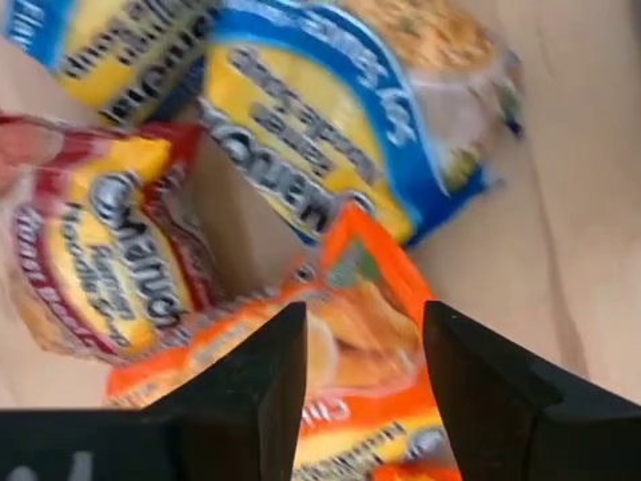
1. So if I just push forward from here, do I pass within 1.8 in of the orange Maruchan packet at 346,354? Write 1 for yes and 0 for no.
1
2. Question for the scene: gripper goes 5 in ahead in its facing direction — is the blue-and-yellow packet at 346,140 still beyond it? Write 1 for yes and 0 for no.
0
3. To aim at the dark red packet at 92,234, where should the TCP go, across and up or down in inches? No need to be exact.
About 4 in to the left and 0 in up.
